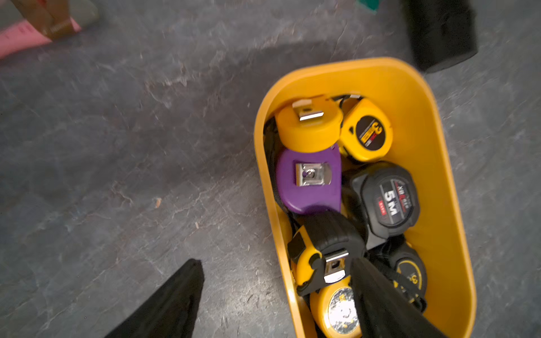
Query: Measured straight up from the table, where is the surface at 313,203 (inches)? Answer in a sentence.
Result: Its height is 1.1 in.
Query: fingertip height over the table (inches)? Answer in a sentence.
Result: I'd estimate 3.8 in.
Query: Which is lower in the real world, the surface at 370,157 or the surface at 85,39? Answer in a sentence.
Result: It's the surface at 85,39.
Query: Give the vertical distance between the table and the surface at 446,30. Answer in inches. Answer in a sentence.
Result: Its height is 1.6 in.
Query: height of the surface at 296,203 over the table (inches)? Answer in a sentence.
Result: Its height is 1.1 in.
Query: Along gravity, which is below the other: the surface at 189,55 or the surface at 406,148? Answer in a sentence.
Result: It's the surface at 189,55.
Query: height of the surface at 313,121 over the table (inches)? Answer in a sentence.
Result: Its height is 2.0 in.
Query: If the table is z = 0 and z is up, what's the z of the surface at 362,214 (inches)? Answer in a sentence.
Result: Its height is 1.3 in.
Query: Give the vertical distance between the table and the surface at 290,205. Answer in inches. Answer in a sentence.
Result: It's 1.1 in up.
